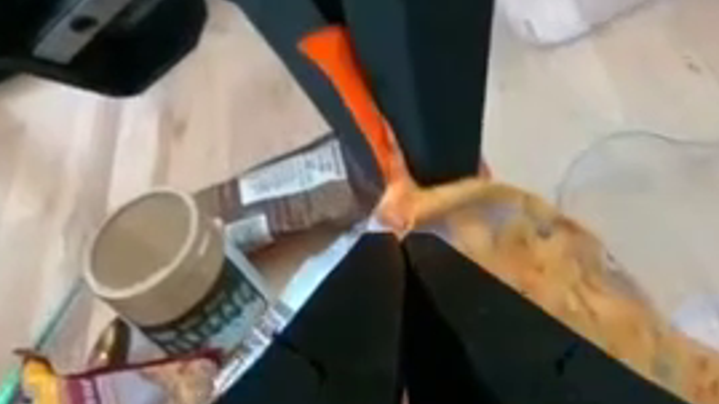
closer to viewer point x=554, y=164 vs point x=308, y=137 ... point x=554, y=164
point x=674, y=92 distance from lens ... 0.447 metres
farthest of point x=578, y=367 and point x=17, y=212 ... point x=17, y=212
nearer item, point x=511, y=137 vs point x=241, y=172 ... point x=511, y=137
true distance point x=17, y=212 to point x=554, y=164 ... 0.386 metres
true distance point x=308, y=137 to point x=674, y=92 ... 0.213 metres
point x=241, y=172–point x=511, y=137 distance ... 0.173 metres
